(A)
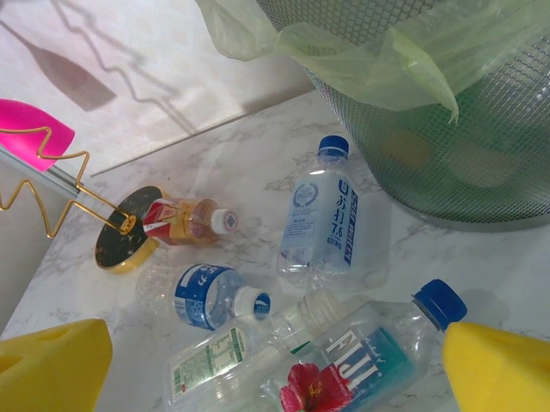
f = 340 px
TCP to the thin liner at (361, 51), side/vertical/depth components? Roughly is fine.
Move the gripper 35 mm to the right, 73 mm up and 86 mm forward.
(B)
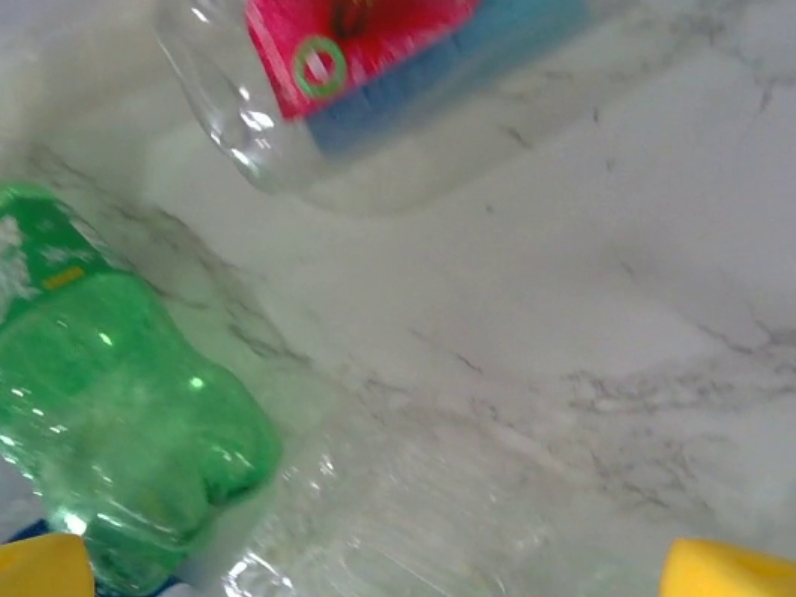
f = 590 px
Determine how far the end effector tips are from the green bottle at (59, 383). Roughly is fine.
Distance is 98 mm.
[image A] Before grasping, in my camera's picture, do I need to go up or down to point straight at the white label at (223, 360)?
Down.
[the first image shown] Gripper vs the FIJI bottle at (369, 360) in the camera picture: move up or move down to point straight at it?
In the picture, down.
